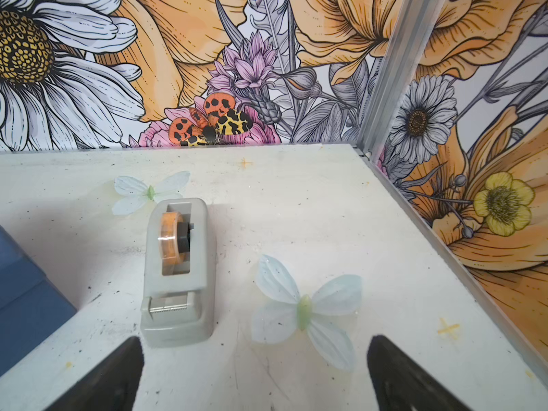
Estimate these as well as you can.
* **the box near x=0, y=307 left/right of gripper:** Left.
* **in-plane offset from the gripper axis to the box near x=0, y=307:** 16.5 cm to the left, 2.8 cm down.
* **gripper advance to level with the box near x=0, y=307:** 4.9 cm.
